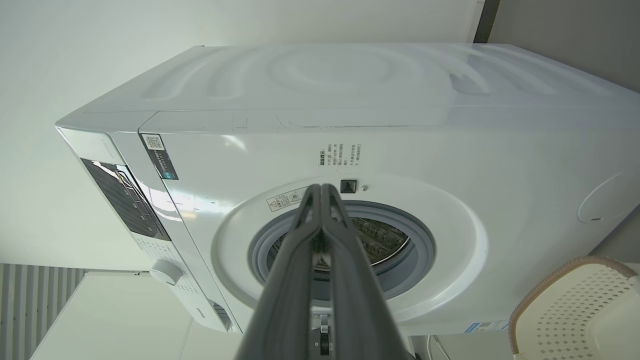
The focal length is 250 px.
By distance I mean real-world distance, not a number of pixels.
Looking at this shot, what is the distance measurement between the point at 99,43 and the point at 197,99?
2.395 feet

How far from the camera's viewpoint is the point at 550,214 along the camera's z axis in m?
0.358

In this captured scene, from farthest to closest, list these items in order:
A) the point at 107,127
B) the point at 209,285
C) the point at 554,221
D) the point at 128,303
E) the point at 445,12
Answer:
the point at 128,303, the point at 445,12, the point at 209,285, the point at 554,221, the point at 107,127

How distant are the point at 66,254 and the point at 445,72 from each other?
1.966m

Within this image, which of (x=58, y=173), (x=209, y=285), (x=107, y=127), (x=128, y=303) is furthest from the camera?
(x=128, y=303)

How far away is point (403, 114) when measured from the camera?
297 mm

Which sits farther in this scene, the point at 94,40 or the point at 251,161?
the point at 94,40

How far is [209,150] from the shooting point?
0.944 feet

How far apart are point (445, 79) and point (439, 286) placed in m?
0.419

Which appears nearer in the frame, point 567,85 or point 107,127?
point 107,127

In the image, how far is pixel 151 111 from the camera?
311 mm

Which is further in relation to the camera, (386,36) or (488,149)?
(386,36)

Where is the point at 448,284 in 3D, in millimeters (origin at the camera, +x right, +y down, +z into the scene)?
(274, 226, 513)

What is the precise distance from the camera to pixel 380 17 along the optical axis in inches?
28.76

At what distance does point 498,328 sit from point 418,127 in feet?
2.284

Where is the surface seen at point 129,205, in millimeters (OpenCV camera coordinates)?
(-282, 41, 360)

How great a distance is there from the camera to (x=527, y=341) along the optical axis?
457 mm

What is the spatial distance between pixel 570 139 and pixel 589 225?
20.8cm

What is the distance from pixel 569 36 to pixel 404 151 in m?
0.548

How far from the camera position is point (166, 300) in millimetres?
1260

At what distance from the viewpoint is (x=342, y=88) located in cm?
37.2

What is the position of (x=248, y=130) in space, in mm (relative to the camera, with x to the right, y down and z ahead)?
(-78, -53, 274)

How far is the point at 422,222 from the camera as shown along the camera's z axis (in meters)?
0.400
